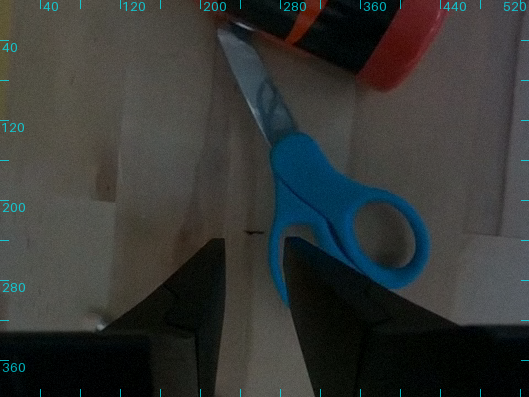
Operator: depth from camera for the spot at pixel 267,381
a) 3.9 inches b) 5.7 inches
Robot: b
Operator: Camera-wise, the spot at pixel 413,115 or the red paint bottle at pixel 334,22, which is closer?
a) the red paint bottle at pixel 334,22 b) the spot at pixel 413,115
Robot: a
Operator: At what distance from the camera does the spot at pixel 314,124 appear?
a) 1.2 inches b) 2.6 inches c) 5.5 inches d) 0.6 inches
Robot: c
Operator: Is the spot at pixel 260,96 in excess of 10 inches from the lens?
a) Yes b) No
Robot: b
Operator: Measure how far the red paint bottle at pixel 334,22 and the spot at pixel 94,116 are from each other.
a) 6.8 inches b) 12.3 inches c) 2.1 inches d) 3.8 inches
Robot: d
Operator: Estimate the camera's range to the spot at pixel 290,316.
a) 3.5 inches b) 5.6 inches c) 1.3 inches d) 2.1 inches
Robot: b
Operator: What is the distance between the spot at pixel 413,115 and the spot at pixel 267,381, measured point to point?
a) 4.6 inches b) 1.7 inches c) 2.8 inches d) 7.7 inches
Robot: a
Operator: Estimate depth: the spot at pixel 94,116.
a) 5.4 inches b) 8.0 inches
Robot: a
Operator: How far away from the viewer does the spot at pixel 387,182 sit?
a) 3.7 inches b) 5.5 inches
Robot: b
